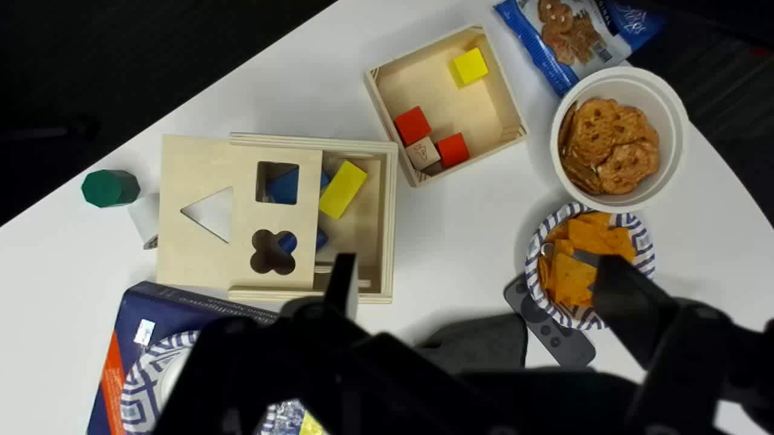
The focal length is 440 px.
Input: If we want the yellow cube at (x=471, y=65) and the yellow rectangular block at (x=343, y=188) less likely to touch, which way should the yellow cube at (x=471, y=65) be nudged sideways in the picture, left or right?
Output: Right
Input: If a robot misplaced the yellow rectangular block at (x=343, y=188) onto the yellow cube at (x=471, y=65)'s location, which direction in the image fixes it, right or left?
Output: Left
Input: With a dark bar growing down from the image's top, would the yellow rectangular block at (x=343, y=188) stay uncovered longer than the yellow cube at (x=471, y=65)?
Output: Yes
